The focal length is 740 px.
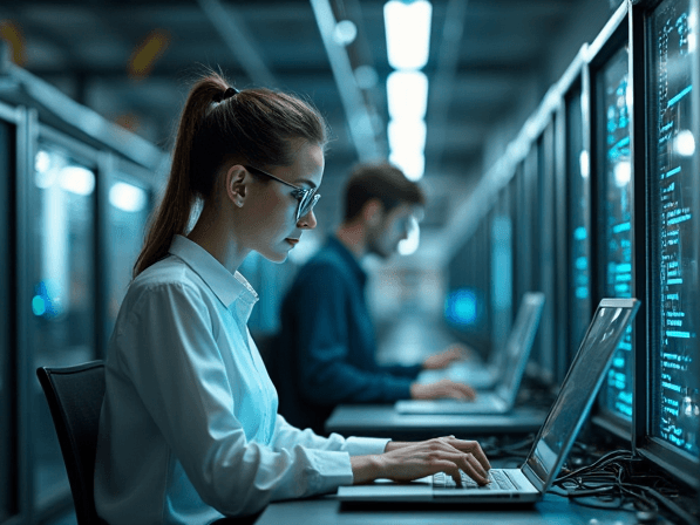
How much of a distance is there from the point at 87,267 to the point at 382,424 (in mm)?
2711

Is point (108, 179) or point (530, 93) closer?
point (108, 179)

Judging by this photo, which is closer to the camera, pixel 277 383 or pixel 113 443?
pixel 113 443

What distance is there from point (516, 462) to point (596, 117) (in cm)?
102

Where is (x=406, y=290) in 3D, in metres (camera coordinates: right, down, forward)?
(2.04, 1.00, 26.80)

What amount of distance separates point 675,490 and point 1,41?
2.83 m

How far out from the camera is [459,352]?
3020 millimetres

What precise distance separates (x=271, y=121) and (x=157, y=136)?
28.5ft

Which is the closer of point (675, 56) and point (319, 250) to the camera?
point (675, 56)

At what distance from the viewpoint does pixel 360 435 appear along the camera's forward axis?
81.5 inches

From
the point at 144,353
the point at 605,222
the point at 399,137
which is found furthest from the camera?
the point at 399,137

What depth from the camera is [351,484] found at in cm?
125

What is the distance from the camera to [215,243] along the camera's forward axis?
1411 mm

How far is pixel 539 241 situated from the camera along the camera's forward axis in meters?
3.40

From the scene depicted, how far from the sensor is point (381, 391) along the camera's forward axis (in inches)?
97.8

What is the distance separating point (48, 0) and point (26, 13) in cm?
60

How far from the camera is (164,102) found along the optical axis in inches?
336

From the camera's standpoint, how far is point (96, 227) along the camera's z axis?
420 cm

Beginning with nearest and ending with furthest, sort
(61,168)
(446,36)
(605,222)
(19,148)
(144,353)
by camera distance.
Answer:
(144,353) < (605,222) < (19,148) < (61,168) < (446,36)

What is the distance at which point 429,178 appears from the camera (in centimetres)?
1428

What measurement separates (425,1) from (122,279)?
2.72 metres

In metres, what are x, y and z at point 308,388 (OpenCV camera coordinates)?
(-0.13, 0.41, 2.39)

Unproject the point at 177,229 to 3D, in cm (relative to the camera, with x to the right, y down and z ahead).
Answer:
(-33, -6, 141)
